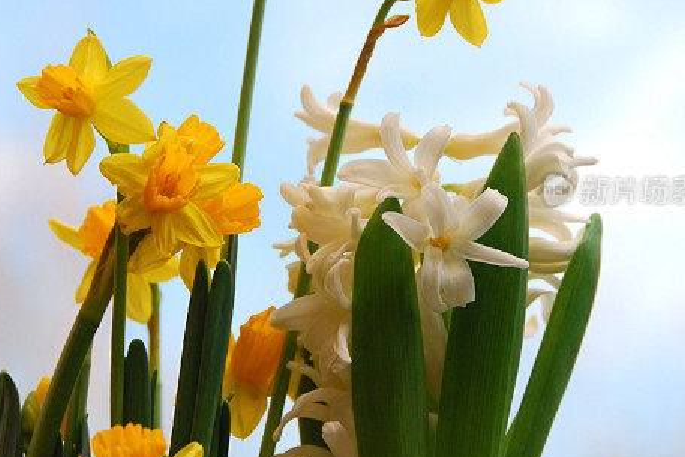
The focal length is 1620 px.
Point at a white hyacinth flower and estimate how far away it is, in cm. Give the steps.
Location: (451, 243)
Opposite edges: (444, 310), (457, 195)
Span in the image = √((457 − 444)² + (310 − 195)²) = 116 px
True span ≈ 2.7 cm
Depth = focal length × true span / span in the image = 1620 × 2.7 / 116 = 37.7 cm
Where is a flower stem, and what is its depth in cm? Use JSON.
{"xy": [305, 276], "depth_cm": 41.0}
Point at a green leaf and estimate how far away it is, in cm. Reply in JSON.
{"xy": [475, 400], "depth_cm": 38.6}
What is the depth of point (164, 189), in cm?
36.4
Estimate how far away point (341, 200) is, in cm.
39.4
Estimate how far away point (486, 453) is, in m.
0.386
